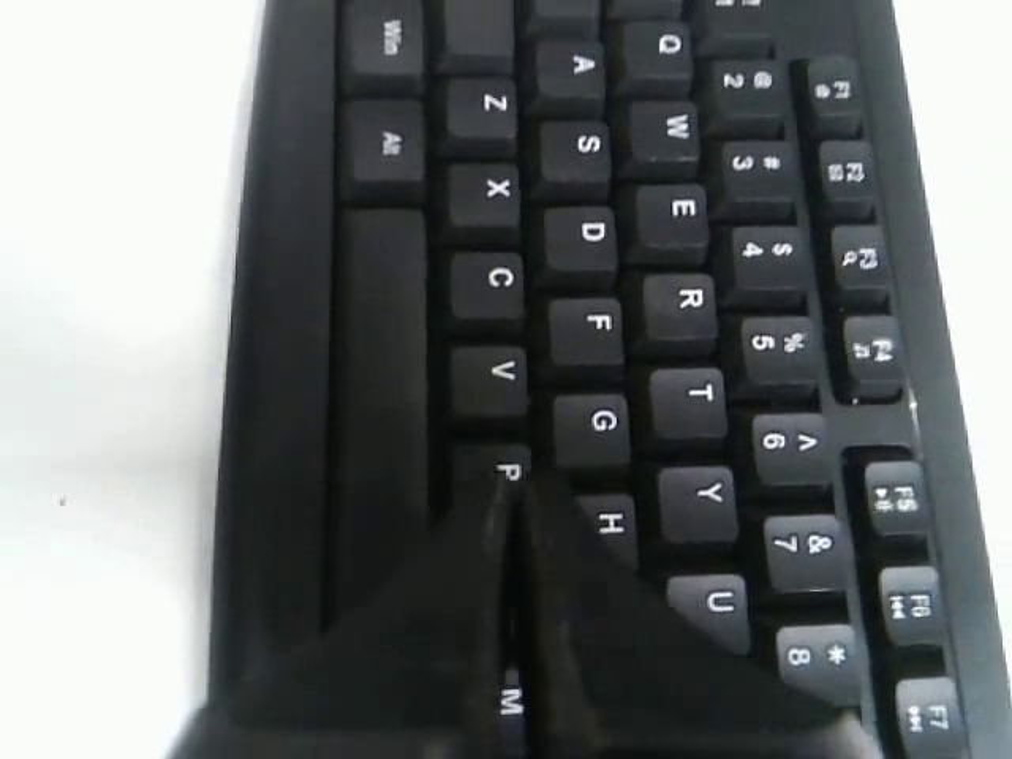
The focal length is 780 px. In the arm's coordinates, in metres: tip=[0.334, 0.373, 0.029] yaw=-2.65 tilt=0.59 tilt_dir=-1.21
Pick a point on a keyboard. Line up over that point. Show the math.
Keyboard: at (603, 241)
Going straight down, the gripper lands at: (501, 561)
Error right in the picture: about 0.019 m
Error up in the picture: about 0.061 m
Picture right, in the arm's axes = (cos(yaw), sin(yaw)) = (cos(-2.65), sin(-2.65)) = (-0.882, -0.472)
Picture up, in the arm's axes = (-sin(yaw), cos(yaw)) = (0.472, -0.882)
Move = error right * picture right + error up * picture up = 0.019 * (-0.882, -0.472) + 0.061 * (0.472, -0.882) = (0.012, -0.063) m
New position = tip + move = (0.334, 0.373) + (0.012, -0.063) = (0.346, 0.310) m
Distance to move = sqrt(0.012^2 + (-0.063)^2) = 0.064 m
Lined up before moving (within 0.02 m)? 0.064 >= 0.02, so no
